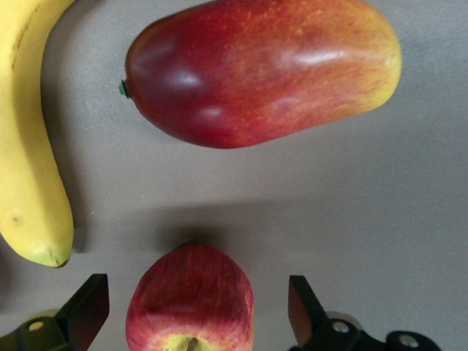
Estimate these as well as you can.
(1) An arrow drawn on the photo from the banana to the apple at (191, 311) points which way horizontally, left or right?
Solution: Right.
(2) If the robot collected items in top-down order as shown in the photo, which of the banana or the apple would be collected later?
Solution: The apple.
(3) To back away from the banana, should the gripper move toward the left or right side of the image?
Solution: Right.
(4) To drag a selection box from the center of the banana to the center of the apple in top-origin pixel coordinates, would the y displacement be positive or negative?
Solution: Positive.
